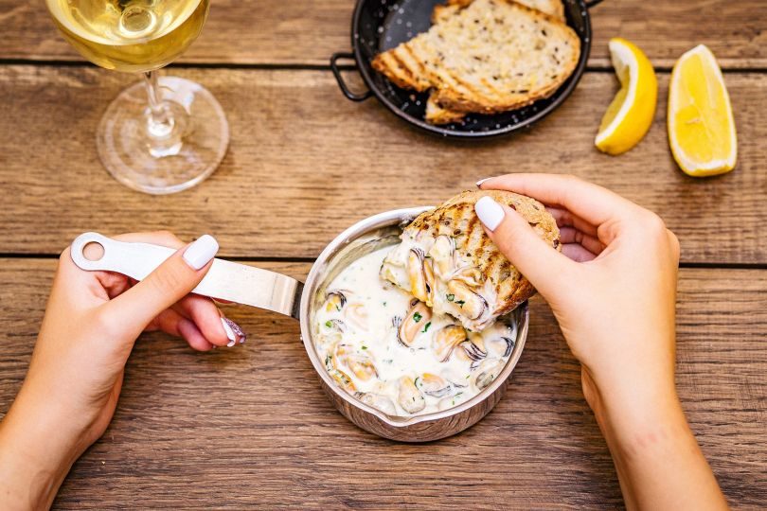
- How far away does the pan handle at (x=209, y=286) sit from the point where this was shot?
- 22.0 inches.
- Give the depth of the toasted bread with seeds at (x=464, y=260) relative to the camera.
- 22.0 inches.
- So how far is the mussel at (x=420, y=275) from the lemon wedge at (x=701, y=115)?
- 8.1 inches.
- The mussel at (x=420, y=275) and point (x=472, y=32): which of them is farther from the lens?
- Point (x=472, y=32).
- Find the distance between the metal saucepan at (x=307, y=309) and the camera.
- 22.2 inches.
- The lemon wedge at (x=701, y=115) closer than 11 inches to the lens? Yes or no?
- No.
